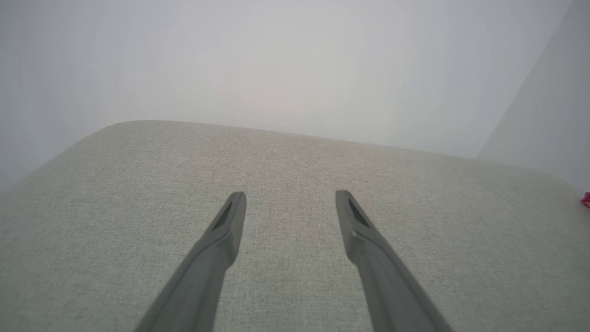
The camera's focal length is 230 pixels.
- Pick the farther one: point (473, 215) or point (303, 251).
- Point (473, 215) is further away.
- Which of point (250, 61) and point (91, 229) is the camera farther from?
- The farther one is point (250, 61).
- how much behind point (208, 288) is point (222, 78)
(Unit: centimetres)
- Estimated 52 centimetres.
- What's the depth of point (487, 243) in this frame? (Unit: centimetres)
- 26 centimetres.
